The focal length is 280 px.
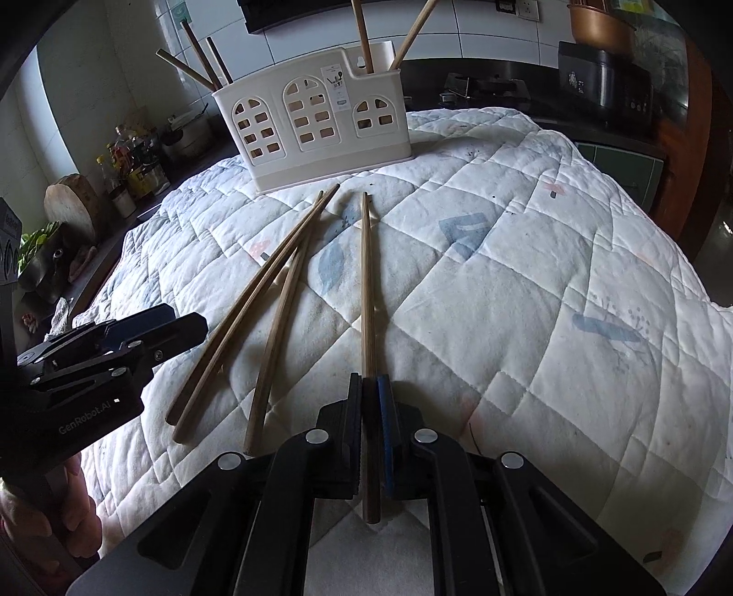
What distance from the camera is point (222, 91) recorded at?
19.6 cm

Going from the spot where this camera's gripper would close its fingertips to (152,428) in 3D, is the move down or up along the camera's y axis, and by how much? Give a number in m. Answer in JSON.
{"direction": "down", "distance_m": 0.040}

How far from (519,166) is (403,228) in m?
0.17

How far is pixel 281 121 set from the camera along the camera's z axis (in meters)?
0.23

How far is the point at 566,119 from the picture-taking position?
42.5 centimetres

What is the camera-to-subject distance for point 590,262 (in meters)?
0.15

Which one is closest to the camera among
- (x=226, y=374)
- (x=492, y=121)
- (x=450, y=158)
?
(x=226, y=374)

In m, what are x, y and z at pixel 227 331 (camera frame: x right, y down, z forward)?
(-0.086, 0.012, 0.162)

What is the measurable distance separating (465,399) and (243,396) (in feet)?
0.38

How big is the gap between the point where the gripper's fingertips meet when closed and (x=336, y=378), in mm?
18

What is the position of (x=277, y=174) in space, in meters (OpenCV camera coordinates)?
(-0.101, -0.159, 0.288)

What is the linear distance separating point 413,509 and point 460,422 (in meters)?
0.04

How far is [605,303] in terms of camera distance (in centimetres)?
12.6

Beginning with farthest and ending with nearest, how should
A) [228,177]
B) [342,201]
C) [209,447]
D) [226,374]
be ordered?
[228,177] > [342,201] > [226,374] > [209,447]

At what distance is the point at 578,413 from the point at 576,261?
10.6cm

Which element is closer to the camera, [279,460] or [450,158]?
[279,460]

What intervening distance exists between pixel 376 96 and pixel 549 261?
0.22 meters

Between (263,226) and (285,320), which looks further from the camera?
(263,226)

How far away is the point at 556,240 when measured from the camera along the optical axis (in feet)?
0.54

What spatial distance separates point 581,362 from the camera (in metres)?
0.11

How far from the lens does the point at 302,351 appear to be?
0.15 m

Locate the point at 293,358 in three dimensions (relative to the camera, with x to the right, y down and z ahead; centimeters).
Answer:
(-3.9, 2.5, 15.0)

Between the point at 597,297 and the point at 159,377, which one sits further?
the point at 159,377

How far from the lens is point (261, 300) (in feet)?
0.59

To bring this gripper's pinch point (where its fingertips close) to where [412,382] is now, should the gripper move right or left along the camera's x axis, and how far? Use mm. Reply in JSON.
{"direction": "right", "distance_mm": 21}

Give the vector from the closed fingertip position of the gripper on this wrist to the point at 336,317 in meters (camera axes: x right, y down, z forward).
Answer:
(-0.017, -0.034, 0.033)

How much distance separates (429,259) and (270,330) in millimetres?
110
